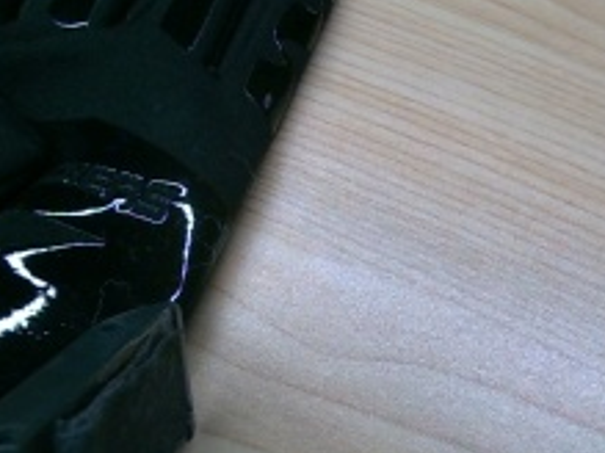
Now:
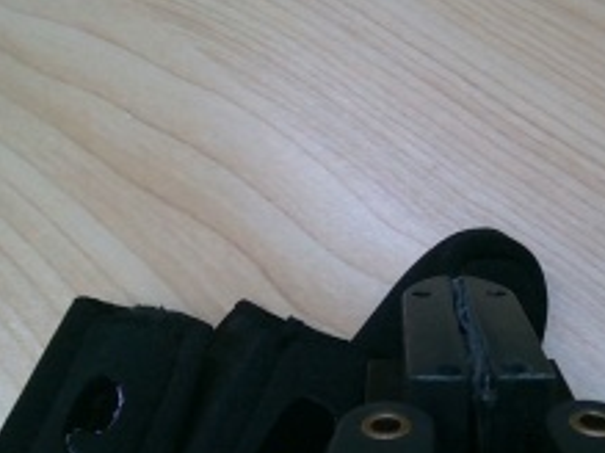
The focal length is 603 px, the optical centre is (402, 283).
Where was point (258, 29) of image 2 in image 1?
out of view
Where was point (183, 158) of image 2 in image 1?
out of view
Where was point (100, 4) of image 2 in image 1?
out of view
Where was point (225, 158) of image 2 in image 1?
out of view
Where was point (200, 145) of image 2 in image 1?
out of view
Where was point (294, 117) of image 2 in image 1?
out of view
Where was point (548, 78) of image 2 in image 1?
out of view
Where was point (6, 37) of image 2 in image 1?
out of view
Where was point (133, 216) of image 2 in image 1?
out of view
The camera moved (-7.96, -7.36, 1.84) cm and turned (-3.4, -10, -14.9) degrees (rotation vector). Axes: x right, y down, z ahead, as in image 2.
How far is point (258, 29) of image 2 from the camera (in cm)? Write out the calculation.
In image 1: out of view, so can't triangulate
Estimated depth ≈ 16.2 cm
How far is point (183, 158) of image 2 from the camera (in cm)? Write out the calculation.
In image 1: out of view, so can't triangulate
Estimated depth ≈ 14.4 cm
